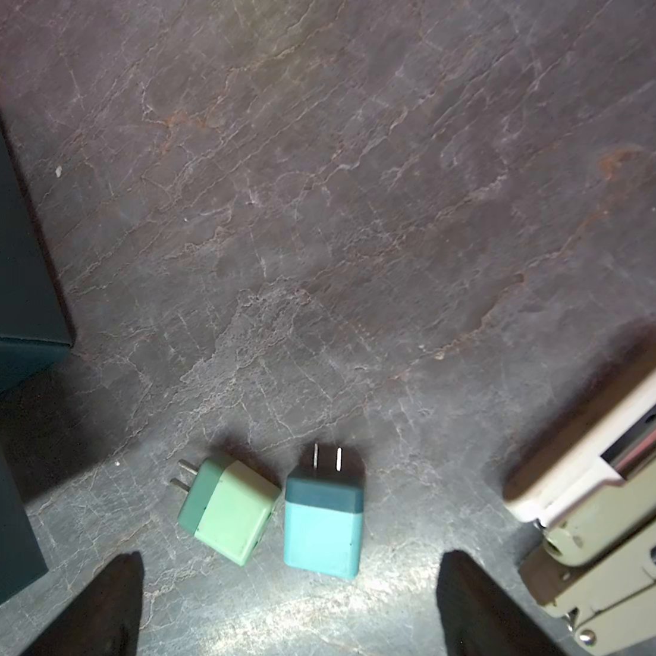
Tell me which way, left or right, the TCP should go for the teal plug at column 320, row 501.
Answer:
right
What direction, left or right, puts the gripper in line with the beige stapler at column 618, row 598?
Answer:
right
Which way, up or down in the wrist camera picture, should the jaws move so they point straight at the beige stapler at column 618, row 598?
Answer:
down
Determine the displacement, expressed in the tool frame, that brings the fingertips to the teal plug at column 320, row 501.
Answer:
1.7 cm to the right, 6.9 cm down, 8.9 cm forward
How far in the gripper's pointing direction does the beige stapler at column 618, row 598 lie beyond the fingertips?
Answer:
4.9 cm
